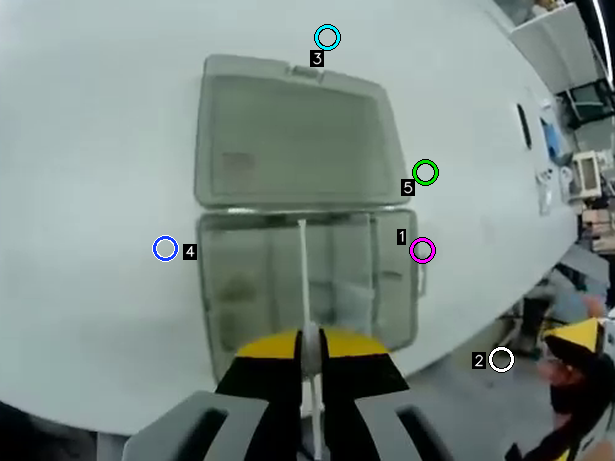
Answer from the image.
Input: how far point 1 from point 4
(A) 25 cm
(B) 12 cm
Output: A
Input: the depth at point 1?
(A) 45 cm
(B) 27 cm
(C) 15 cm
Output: B
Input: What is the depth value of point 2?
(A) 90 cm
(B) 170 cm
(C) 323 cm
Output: B
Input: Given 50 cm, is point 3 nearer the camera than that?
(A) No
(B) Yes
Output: B
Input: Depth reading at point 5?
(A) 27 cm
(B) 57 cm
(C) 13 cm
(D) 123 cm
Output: A
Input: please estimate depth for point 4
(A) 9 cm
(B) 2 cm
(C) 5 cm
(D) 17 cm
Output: D
